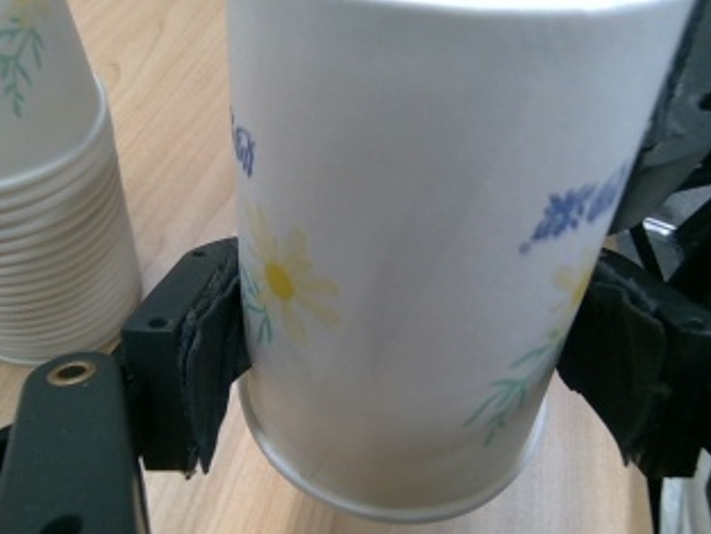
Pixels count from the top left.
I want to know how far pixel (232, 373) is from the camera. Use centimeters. 8.9
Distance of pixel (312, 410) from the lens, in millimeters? 82
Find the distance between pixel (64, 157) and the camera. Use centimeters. 13.9
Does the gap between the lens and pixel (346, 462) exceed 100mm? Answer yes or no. No
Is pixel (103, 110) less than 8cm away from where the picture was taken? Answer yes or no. No
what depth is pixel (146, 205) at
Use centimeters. 26.0
